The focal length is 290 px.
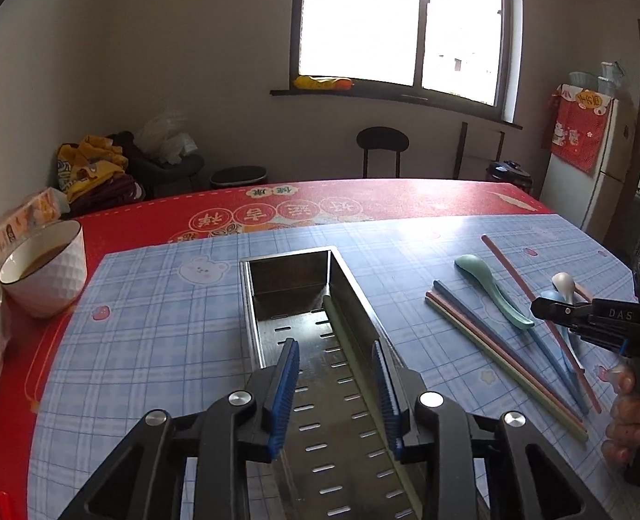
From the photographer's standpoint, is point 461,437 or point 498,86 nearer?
point 461,437

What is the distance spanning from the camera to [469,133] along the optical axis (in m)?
1.353

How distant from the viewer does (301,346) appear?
0.229 metres

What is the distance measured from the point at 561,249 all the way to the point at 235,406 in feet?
1.897

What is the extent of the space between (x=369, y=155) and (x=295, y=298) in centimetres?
115.3

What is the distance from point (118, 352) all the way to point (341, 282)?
0.224 metres

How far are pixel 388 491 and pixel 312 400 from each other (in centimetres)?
8.5

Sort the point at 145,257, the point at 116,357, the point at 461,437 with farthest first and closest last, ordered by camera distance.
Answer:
the point at 145,257 > the point at 116,357 > the point at 461,437

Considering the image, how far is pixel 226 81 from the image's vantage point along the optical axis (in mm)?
967

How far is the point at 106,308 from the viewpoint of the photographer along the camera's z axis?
0.830 ft

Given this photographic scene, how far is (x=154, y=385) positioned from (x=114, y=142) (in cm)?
97.0

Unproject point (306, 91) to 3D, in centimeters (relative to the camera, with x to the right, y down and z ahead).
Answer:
(-6.7, -72.1, 107.1)

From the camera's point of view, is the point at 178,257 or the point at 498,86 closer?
the point at 178,257

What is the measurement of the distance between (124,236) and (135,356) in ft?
0.882

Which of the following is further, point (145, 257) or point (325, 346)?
point (145, 257)

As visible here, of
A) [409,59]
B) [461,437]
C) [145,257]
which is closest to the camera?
[461,437]

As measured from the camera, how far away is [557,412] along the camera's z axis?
0.149 m

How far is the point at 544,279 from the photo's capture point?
314 millimetres

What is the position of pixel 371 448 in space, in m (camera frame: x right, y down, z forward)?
(0.033, 0.123, 0.155)

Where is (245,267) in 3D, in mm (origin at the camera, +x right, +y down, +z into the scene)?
(-68, 7, 255)

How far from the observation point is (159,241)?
37.5 centimetres

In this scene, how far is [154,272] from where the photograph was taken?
0.311m

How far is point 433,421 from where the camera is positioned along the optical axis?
0.220ft
